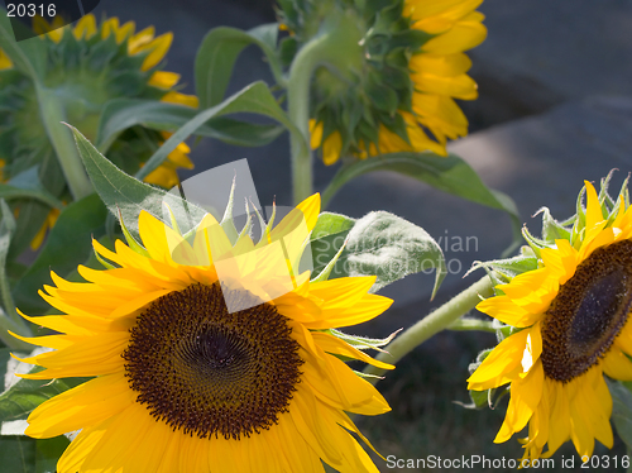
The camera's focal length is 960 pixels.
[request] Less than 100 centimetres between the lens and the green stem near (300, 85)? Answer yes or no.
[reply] Yes
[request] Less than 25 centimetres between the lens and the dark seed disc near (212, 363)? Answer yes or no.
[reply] No
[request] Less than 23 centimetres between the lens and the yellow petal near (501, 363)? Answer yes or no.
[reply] No
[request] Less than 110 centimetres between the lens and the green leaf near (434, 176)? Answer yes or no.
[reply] Yes
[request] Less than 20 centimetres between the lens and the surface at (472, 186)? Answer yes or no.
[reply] No
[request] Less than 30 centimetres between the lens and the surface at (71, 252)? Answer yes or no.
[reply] No
